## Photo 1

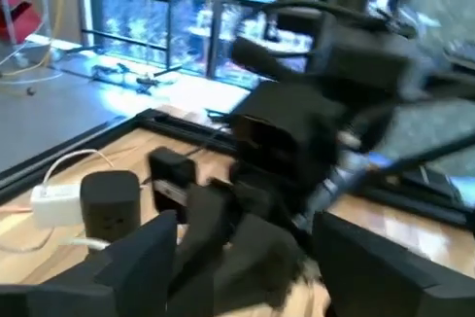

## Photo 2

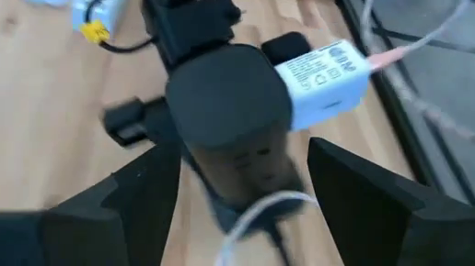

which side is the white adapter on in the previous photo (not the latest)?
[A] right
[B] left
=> B
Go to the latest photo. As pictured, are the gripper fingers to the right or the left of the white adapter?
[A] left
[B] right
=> A
